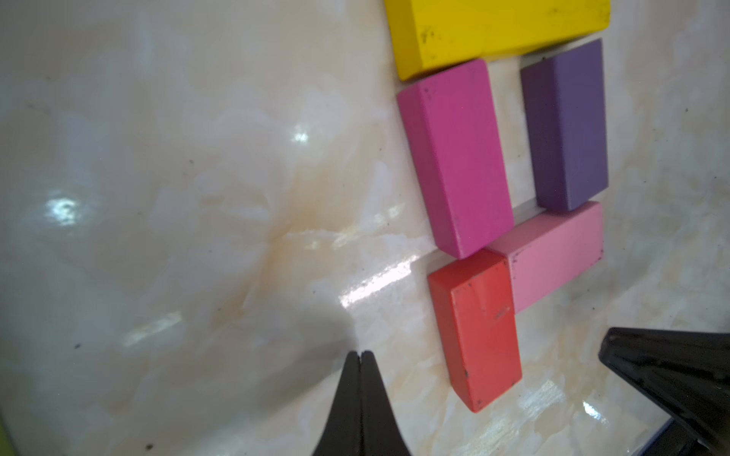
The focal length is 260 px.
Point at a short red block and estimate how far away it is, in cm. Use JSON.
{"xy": [470, 285], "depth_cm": 9.7}
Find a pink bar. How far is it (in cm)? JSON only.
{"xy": [447, 105], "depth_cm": 8.1}
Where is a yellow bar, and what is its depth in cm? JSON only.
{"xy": [442, 32], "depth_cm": 7.6}
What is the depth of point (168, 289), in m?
0.076
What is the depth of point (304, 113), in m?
0.081
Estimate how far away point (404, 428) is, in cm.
11.8
